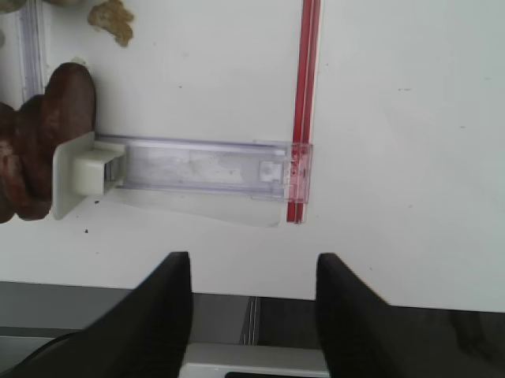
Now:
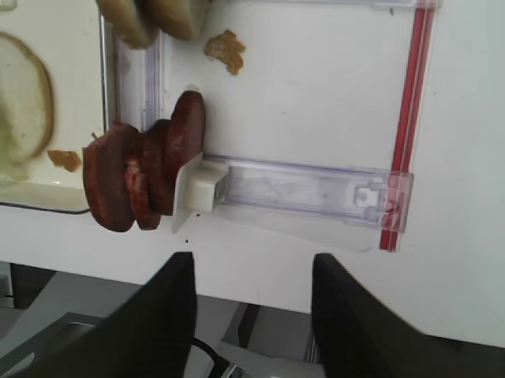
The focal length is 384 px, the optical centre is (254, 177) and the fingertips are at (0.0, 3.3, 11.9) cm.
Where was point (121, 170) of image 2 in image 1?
out of view
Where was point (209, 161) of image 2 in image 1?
[102, 142]
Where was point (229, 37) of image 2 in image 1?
[115, 5]
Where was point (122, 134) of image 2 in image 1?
out of view
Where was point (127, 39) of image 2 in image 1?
out of view
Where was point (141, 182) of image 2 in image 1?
[14, 165]
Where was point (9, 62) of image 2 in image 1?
out of view
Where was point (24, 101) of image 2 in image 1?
out of view
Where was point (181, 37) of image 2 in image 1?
[57, 3]
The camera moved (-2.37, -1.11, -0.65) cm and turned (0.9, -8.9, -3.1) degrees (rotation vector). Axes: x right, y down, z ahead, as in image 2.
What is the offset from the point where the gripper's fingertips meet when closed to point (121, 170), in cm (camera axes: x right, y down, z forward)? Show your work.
Same point in image 1: out of view, so can't triangulate
Estimated depth: about 21.2 cm
Right of the camera = (x - centre x) * depth / focal length = (121 - 254) * 21.2 / 384 = -7.3 cm
Down from the camera = (y - centre y) * depth / focal length = (170 - 177) * 21.2 / 384 = -0.4 cm
From the fingertips = (right, down, depth) - fingertips = (-7.3, -0.4, 21.2) - (0.0, 3.3, 11.9) = (-7.3, -3.7, 9.3) cm
Between the fingers? no
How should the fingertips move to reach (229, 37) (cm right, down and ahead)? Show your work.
Same point in image 1: (115, 5)
Lens distortion: small
Without the rotation = (115, 5) rotated by (-0.9, 8.9, 3.1) degrees = (189, 14)
Disparity in x = 189 - 229 = -40 px
Pixels from centre = 189 - 254 = -65 px
Depth = (focal length * move right - pixels from centre * move ahead) / disparity = (384 * (-2.37) - (-65) * (-0.65)) / (-40) = (-910.08 - 42.25) / (-40) = -952.33 / (-40) = 23.8 cm
Right of the camera = (x - centre x) * depth / focal length = (229 - 254) * 23.8 / 384 = -1.5 cm
Down from the camera = (y - centre y) * depth / focal length = (37 - 177) * 23.8 / 384 = -8.7 cm
From the fingertips = (right, down, depth) - fingertips = (-1.5, -8.7, 23.8) - (0.0, 3.3, 11.9) = (-1.5, -12.0, 11.9) cm
Between the fingers? no
